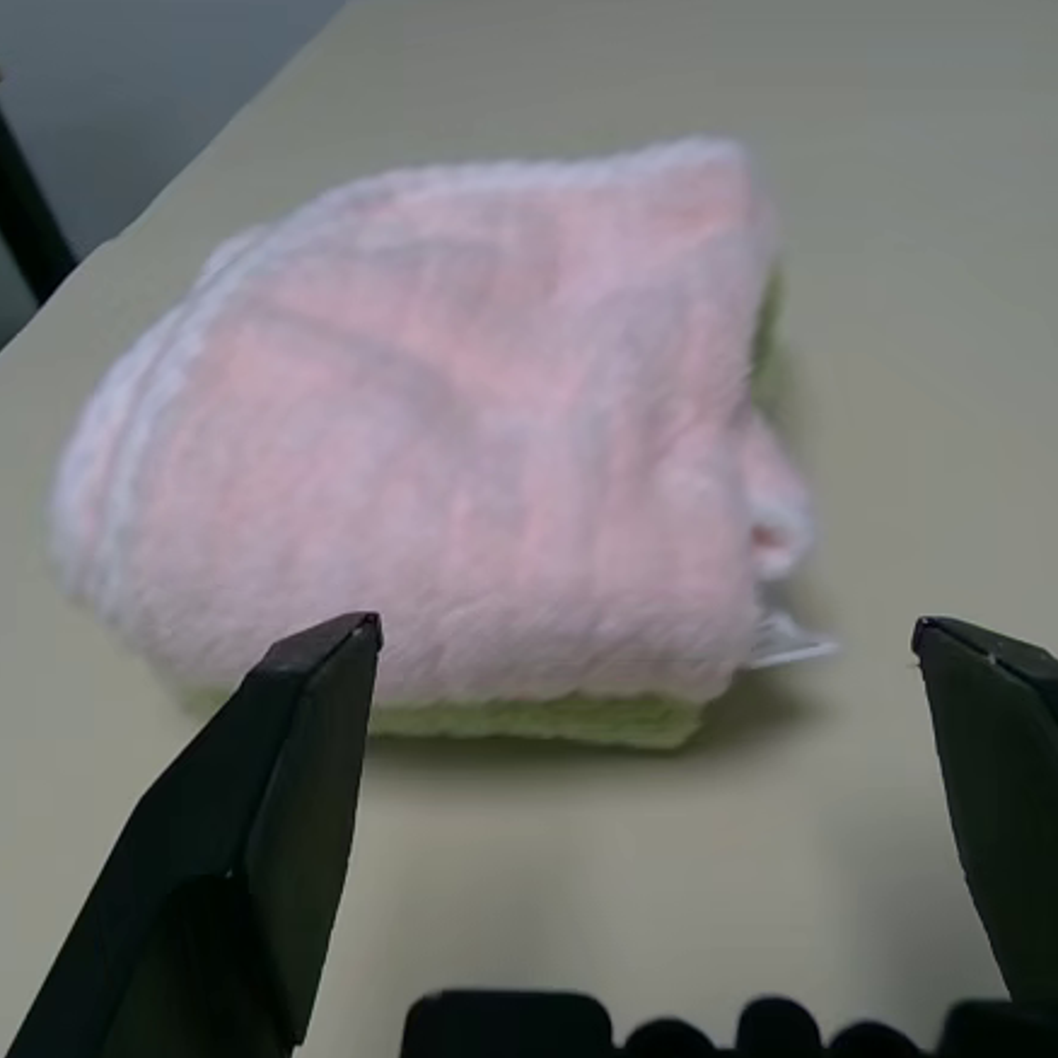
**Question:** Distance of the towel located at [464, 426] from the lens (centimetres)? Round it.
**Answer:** 18 centimetres

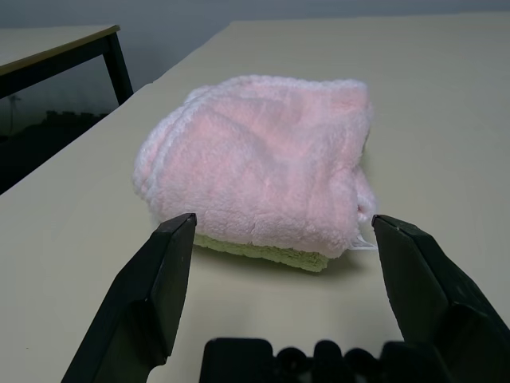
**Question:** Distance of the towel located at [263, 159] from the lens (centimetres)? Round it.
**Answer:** 17 centimetres

